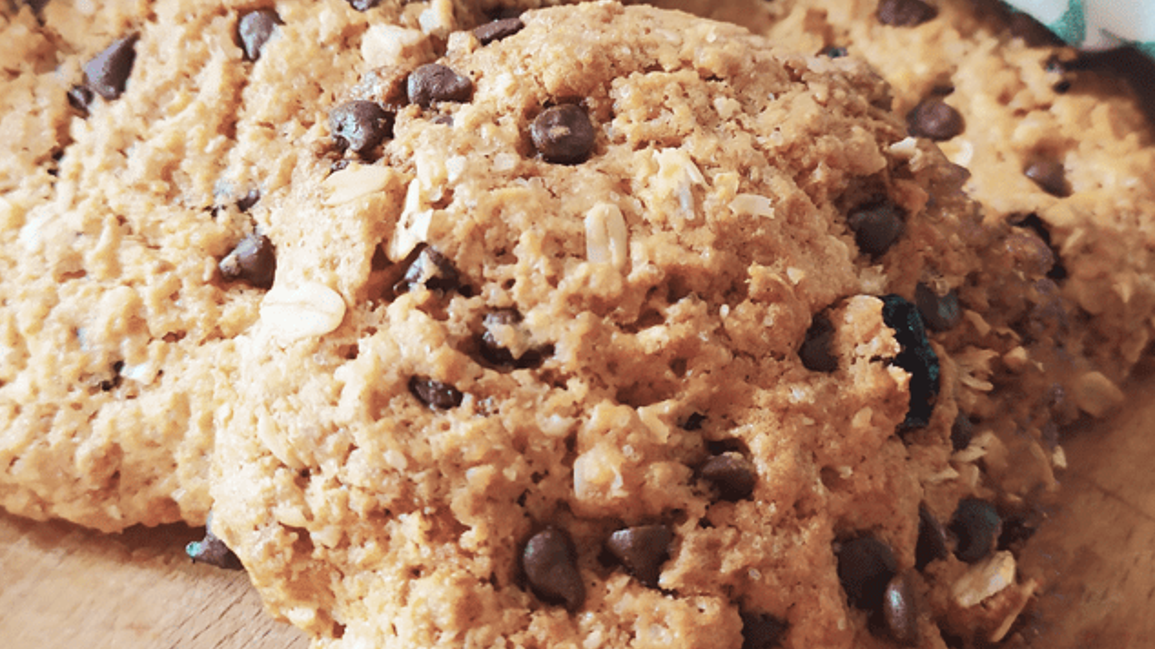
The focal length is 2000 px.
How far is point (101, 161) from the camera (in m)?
0.205
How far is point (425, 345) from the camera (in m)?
0.175
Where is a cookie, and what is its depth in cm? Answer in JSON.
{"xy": [634, 451], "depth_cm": 17.4}
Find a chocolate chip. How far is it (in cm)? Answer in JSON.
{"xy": [913, 360], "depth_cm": 18.7}
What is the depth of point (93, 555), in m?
0.212
